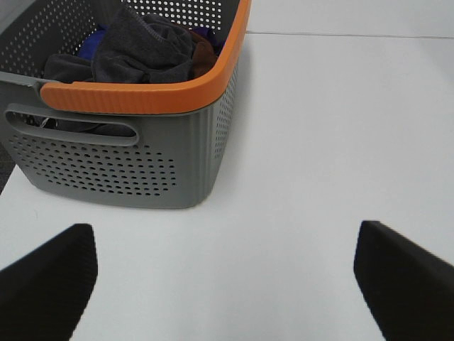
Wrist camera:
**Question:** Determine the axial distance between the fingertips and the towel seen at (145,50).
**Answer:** About 35.8 cm.

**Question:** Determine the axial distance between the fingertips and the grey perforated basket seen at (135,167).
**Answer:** About 22.3 cm.

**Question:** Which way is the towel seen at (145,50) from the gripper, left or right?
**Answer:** Left.

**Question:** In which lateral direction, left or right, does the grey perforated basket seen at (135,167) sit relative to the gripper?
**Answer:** Left.

